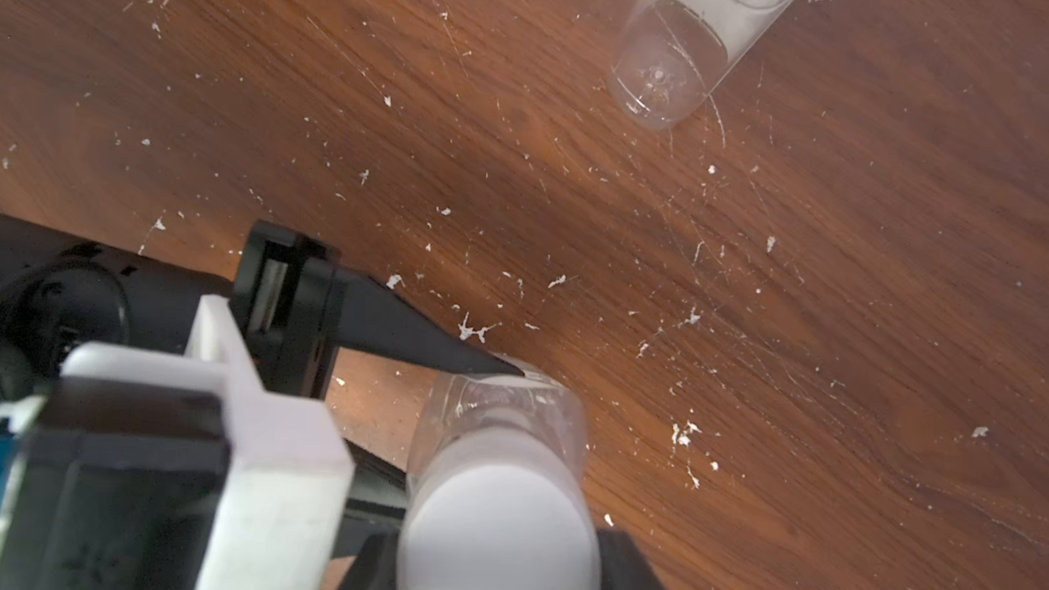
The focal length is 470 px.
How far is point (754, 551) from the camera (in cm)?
29.1
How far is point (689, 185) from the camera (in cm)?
31.4
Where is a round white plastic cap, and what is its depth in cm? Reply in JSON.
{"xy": [500, 565], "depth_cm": 8.2}
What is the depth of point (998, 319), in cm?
30.8
